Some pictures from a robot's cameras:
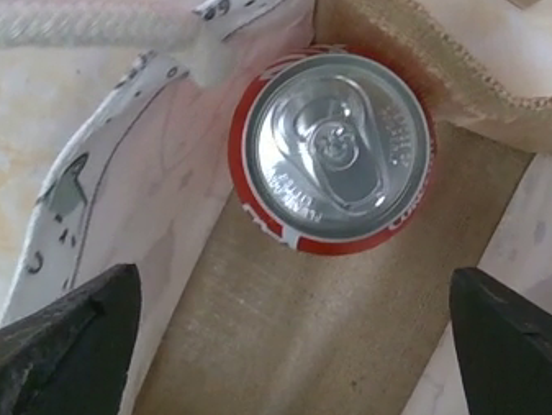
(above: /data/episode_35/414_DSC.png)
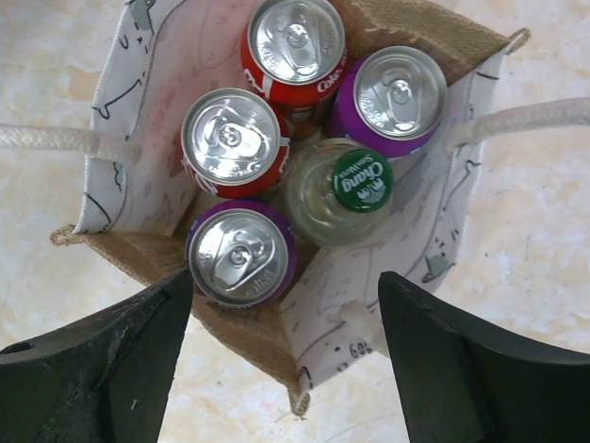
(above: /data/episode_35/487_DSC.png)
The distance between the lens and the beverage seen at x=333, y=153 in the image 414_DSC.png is 180 millimeters.
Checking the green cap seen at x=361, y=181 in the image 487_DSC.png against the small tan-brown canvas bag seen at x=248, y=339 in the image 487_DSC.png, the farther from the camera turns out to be the small tan-brown canvas bag.
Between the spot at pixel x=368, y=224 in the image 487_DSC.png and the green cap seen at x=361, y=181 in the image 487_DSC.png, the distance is 45 millimeters.
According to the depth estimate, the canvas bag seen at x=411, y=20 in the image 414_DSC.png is 151 millimeters from the camera.
